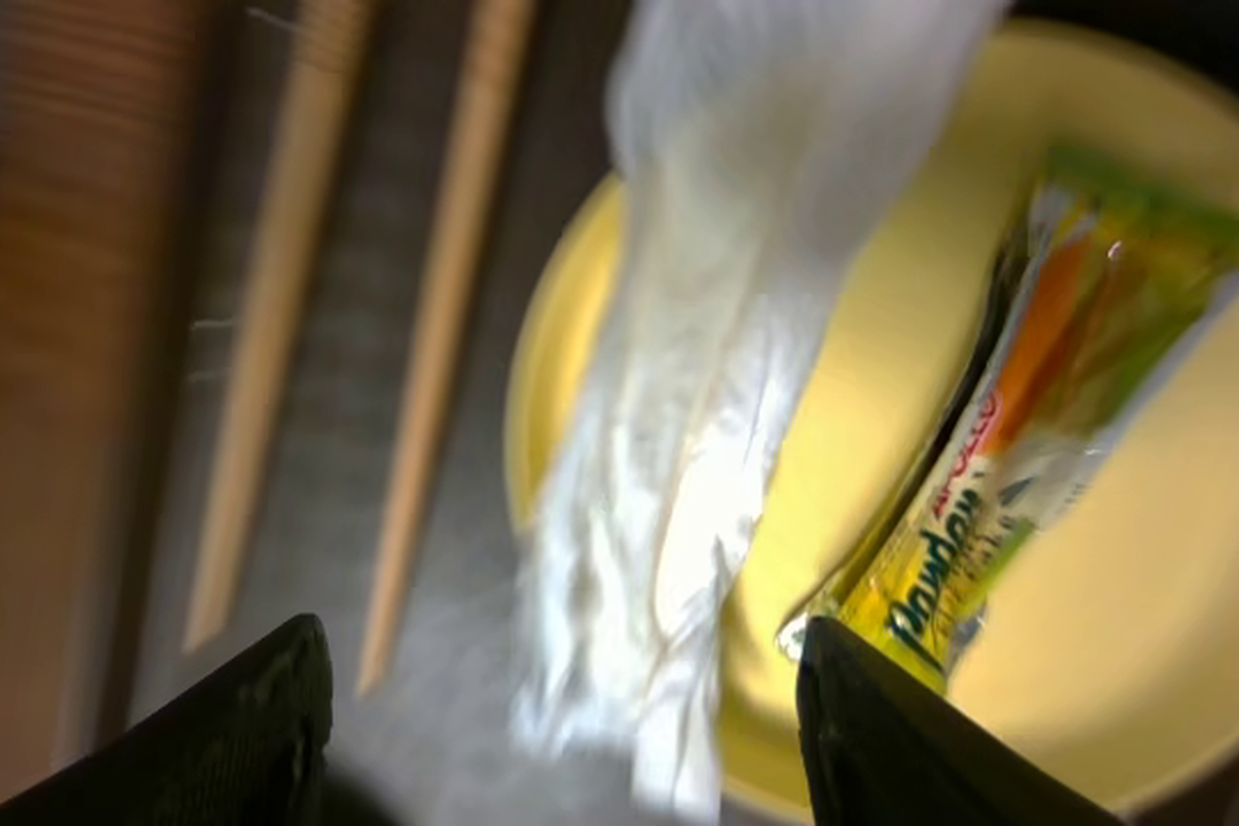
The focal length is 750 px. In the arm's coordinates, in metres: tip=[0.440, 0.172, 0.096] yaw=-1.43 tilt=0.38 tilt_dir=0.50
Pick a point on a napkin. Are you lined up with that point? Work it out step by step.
Napkin: at (721, 345)
Spot straight below the gripper: (608, 521)
Offset right in the picture ≈ 0.026 m
Offset up in the picture ≈ 0.044 m
Picture right, in the arm's axes = (cos(yaw), sin(yaw)) = (cos(-1.43), sin(-1.43)) = (0.140, -0.990)
Picture up, in the arm's axes = (-sin(yaw), cos(yaw)) = (0.990, 0.140)
Move = offset right × picture right + offset up × picture up = 0.026 × (0.140, -0.990) + 0.044 × (0.990, 0.140) = (0.047, -0.020) m
New position = tip + move = (0.440, 0.172) + (0.047, -0.020) = (0.487, 0.152) m
Length of the move = √(0.047² + (-0.020)²) = 0.051 m
Lined up (within 0.02 m)? 0.051 ≥ 0.02, so no
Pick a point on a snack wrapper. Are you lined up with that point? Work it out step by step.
Snack wrapper: at (1022, 437)
Spot straight below the gripper: (608, 521)
Offset right in the picture ≈ 0.090 m
Offset up in the picture ≈ 0.025 m
Picture right, in the arm's axes = (cos(yaw), sin(yaw)) = (cos(-1.43), sin(-1.43)) = (0.140, -0.990)
Picture up, in the arm's axes = (-sin(yaw), cos(yaw)) = (0.990, 0.140)
Move = offset right × picture right + offset up × picture up = 0.090 × (0.140, -0.990) + 0.025 × (0.990, 0.140) = (0.037, -0.086) m
New position = tip + move = (0.440, 0.172) + (0.037, -0.086) = (0.477, 0.086) m
Length of the move = √(0.037² + (-0.086)²) = 0.094 m
Lined up (within 0.02 m)? 0.094 ≥ 0.02, so no
